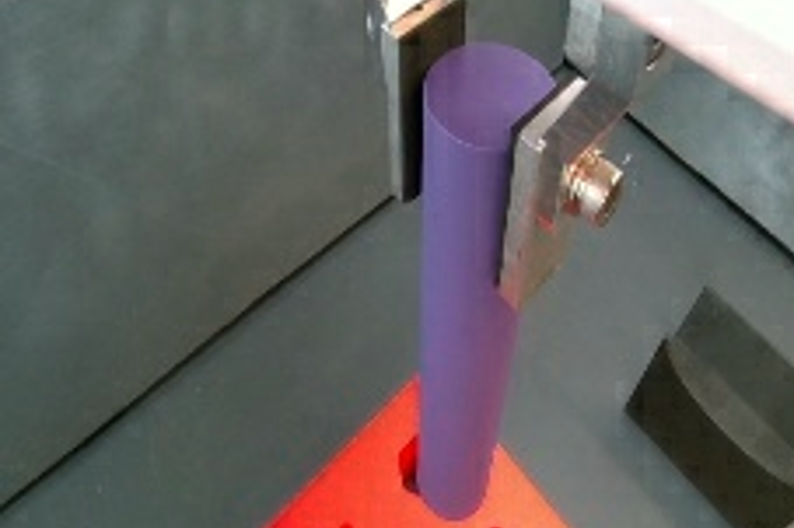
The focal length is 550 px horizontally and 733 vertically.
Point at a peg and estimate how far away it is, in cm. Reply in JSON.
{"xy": [466, 284], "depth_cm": 15.6}
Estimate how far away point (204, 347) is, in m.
0.42
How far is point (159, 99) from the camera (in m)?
0.39
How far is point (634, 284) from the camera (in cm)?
49.3
